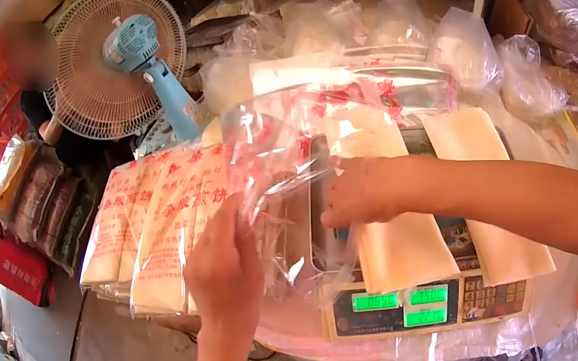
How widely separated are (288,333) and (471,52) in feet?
2.259

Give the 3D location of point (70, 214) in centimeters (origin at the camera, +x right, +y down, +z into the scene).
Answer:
(-117.1, 11.4, 131.8)

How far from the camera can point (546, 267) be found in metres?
0.266

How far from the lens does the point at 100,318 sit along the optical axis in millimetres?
1144

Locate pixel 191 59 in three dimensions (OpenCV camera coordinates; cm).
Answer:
(-33.9, -40.1, 93.2)

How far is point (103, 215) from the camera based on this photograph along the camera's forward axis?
56.4 cm

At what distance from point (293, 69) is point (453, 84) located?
361 millimetres

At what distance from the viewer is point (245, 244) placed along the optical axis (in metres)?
0.264

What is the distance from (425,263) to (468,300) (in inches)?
5.17

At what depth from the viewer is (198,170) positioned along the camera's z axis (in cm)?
52.9

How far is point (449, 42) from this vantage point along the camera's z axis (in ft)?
2.021

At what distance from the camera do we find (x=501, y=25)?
2.717ft

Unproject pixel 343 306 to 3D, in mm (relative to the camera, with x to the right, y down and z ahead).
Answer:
(71, 172, 392)

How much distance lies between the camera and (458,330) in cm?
37.3

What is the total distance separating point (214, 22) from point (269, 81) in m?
0.663

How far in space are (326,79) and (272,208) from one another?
1.128ft

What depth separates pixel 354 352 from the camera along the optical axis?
0.410 meters
